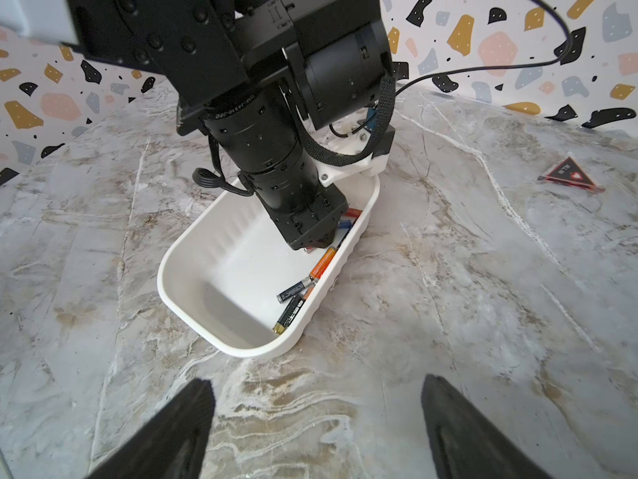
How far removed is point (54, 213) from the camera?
16.88 inches

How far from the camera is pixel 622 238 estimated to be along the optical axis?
305 millimetres

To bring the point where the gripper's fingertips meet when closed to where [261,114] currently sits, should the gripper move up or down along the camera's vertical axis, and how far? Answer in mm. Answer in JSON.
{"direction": "up", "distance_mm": 123}

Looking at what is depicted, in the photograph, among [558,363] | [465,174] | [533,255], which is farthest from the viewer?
[465,174]

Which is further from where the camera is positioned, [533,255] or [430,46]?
[430,46]

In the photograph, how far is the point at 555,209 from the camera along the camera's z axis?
1.100 feet

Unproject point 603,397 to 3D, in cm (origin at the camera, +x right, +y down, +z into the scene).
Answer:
(24.5, 12.6, 23.1)

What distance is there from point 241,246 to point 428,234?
0.24m

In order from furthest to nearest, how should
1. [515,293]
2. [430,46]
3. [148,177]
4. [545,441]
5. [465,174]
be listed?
1. [430,46]
2. [148,177]
3. [465,174]
4. [515,293]
5. [545,441]

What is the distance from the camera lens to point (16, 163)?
0.54 m

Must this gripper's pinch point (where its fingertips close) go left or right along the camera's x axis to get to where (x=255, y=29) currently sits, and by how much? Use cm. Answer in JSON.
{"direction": "left", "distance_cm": 3.4}

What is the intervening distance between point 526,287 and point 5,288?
25.55 inches

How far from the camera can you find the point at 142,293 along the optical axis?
0.33 metres

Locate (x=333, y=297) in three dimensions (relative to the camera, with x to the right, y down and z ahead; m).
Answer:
(0.017, 0.062, 0.305)

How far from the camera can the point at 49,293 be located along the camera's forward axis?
0.35 m

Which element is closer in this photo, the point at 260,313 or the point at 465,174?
the point at 260,313

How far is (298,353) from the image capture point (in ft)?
0.91

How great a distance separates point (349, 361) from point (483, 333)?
136mm

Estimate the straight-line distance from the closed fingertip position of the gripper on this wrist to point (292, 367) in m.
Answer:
0.19

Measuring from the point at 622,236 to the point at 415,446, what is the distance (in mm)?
323

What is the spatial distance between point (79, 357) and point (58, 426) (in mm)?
61

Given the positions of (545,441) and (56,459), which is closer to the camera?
(545,441)

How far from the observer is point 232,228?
347mm

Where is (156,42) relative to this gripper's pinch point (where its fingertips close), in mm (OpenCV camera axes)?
(-74, -134, 26)

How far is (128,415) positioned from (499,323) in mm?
378

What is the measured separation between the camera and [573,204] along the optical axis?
33.6 cm

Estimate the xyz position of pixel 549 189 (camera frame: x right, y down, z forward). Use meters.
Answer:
(0.303, -0.061, 0.352)
